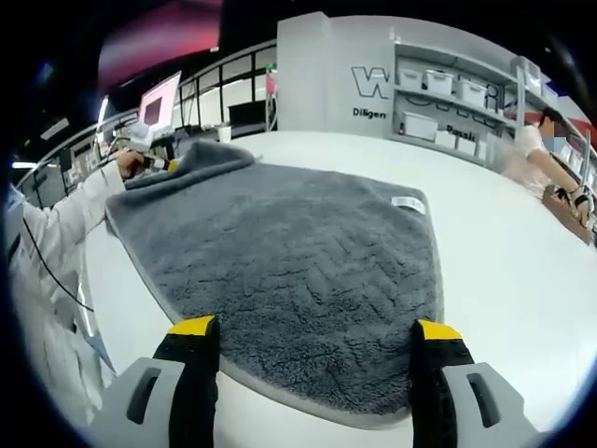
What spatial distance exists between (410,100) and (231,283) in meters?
3.224

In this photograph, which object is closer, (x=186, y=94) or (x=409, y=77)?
(x=409, y=77)

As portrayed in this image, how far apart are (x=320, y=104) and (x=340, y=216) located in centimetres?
326.5

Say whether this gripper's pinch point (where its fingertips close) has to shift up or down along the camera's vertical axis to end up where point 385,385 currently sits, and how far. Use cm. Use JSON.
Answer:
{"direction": "down", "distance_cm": 2.5}

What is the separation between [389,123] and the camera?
2493 mm

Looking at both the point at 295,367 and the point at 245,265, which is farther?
the point at 245,265

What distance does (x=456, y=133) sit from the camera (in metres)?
2.059

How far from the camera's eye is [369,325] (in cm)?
11.2

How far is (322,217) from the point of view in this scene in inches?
8.76

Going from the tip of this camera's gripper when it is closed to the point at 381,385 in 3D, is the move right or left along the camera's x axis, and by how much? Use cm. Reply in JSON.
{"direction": "right", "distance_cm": 2.7}

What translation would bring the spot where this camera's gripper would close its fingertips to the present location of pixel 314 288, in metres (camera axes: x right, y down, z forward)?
(-0.006, -0.013, 0.012)

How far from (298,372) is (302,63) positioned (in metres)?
3.732

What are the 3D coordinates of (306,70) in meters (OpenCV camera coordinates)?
(-0.014, -2.678, 2.491)

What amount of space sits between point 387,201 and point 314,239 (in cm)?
13.2

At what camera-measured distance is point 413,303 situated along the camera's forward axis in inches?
4.77

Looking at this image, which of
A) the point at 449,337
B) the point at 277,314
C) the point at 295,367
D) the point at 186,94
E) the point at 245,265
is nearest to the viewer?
the point at 449,337

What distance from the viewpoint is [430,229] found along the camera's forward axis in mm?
202

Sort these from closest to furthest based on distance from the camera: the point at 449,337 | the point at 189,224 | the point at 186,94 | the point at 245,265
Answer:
1. the point at 449,337
2. the point at 245,265
3. the point at 189,224
4. the point at 186,94

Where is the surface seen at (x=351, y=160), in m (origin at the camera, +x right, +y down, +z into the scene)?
(0.110, -0.176, 0.461)

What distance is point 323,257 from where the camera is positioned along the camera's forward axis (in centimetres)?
16.7

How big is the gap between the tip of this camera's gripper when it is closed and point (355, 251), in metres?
0.067

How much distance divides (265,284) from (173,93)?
800 millimetres

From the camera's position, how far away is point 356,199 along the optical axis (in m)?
0.261

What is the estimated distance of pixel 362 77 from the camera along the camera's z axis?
2.277m

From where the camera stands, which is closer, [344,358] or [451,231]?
[344,358]

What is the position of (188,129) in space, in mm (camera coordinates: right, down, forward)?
(-2147, -1837, 2751)

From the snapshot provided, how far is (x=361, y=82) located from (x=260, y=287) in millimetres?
3308
